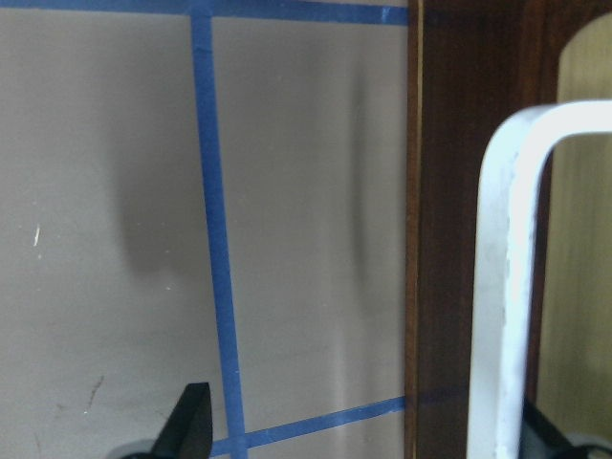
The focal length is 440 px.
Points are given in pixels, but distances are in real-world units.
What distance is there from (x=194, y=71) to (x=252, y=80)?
0.03 metres

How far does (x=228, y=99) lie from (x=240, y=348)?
0.14 meters

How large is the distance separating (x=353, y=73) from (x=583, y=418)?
197 mm

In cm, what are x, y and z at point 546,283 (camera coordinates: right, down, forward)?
(9.9, 2.2, 18.4)

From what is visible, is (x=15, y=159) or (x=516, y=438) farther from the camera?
(x=15, y=159)

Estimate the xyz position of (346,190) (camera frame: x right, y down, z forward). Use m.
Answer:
(0.022, -0.024, 0.259)

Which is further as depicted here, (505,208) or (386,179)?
(386,179)

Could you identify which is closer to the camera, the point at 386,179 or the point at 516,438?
the point at 516,438

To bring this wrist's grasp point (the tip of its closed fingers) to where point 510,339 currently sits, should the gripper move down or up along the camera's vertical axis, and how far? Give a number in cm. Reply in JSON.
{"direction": "up", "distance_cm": 2.5}

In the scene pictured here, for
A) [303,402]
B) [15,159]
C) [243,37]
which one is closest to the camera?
[15,159]

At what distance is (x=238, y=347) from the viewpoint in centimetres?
25.4

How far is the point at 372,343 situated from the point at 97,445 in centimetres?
16.7

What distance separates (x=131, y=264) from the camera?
228 millimetres

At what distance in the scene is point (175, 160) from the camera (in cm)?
22.6

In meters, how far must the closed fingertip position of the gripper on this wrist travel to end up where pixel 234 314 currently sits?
0.10

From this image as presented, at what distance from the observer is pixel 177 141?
0.23 m

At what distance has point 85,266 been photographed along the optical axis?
0.726 feet

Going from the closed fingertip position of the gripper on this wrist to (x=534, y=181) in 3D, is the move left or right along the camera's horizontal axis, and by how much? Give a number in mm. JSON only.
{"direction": "right", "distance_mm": 56}

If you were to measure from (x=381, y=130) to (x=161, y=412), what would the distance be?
0.20m

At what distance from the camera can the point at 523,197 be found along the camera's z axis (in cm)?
13.4

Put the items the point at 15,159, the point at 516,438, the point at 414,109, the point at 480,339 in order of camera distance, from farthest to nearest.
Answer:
the point at 414,109 → the point at 15,159 → the point at 480,339 → the point at 516,438

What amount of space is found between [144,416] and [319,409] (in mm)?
104

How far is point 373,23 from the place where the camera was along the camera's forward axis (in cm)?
24.6

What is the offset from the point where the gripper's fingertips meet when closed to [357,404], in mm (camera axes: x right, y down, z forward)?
(19, 55, 127)

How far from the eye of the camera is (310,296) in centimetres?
26.3

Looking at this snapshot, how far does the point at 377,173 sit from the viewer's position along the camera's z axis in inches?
10.34

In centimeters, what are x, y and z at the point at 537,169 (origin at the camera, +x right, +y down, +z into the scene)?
(7.1, -1.9, 13.7)
